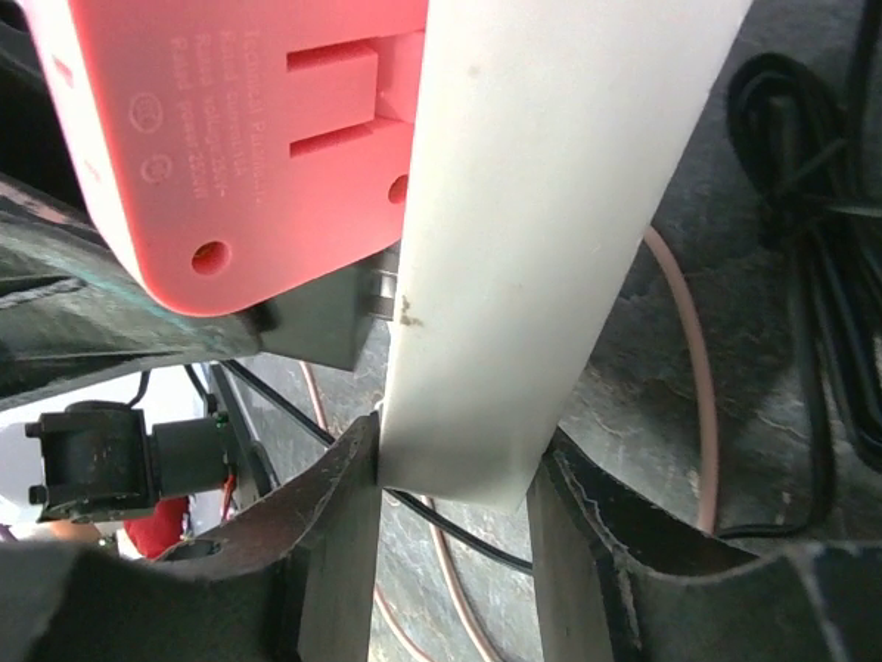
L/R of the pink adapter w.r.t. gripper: left
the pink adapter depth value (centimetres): 8.0
